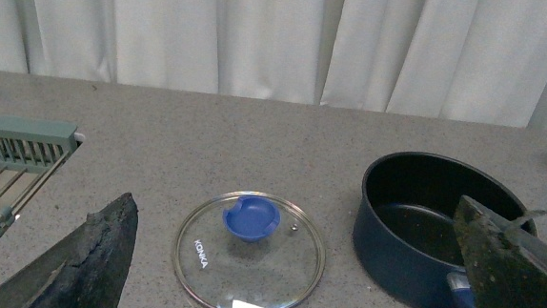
### how much further does the gripper need to advance to be level with the lid at 242,275
The approach-axis offset between the TCP and the lid at 242,275 is 19.5 cm.

### What is the lateral distance, with direction, from the gripper tips to the lid at 242,275?
The lateral offset of the lid at 242,275 from the gripper fingertips is 2.6 cm left.

### To get the lid at 242,275 straight ahead of the gripper, up or down in its camera view?
In this camera frame, the fingers aim at the lid at 242,275 once they move down.

